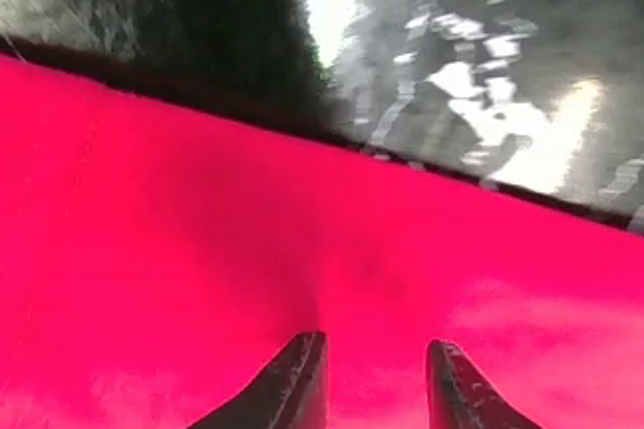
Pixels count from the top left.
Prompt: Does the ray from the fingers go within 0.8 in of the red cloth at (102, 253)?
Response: no

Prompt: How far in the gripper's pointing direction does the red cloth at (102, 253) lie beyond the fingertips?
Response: ~0.006 m

